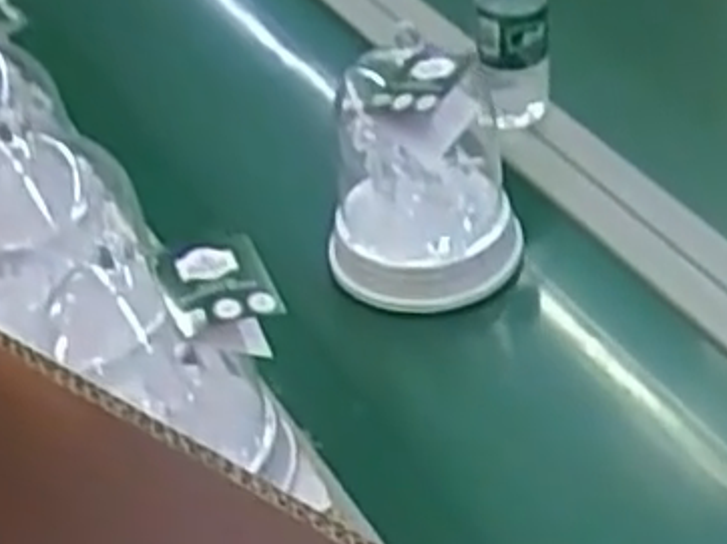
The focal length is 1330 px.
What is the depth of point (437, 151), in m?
0.980
